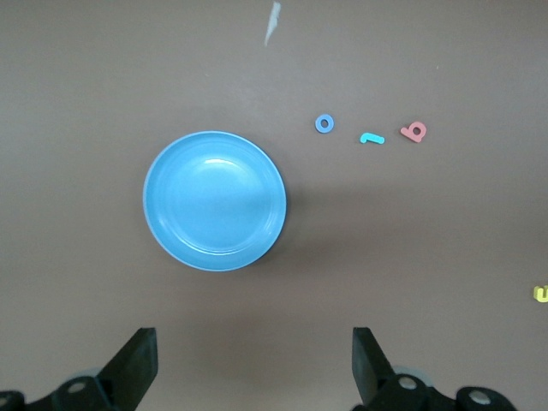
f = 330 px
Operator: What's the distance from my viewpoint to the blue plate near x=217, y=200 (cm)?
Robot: around 47.6 centimeters
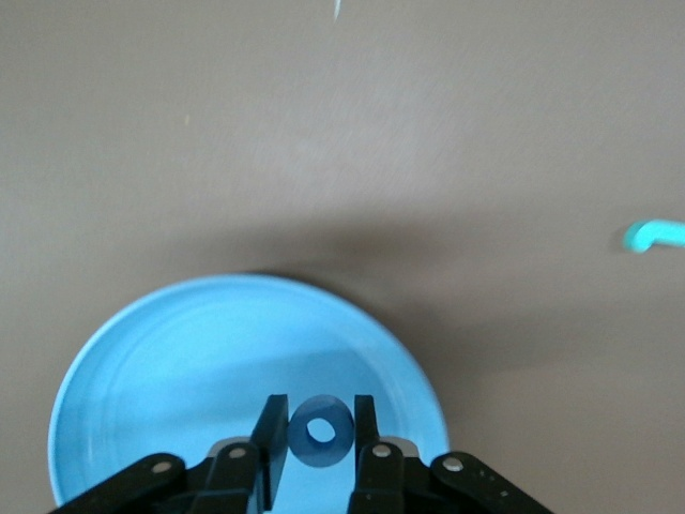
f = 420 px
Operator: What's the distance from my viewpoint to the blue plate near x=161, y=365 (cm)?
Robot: around 21.4 centimeters
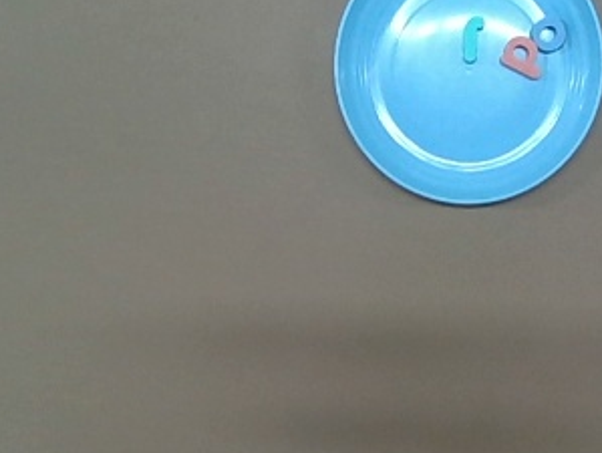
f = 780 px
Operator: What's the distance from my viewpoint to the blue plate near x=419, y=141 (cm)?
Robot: around 59.9 centimeters
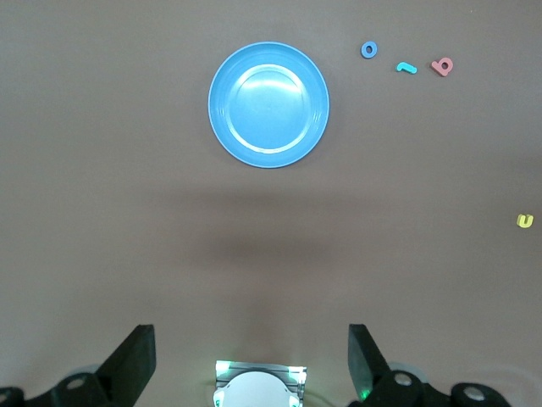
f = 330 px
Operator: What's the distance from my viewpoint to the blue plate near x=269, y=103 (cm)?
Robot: around 55.1 centimeters
